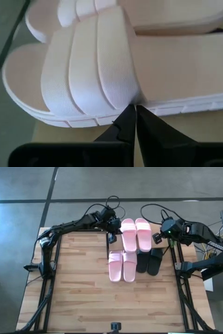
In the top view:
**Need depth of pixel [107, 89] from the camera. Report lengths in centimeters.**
Around 11.1 cm.

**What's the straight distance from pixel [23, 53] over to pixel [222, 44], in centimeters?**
Around 21.8 cm.

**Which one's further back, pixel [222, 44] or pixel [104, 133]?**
Pixel [222, 44].

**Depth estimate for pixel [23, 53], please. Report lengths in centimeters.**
Around 17.4 cm.

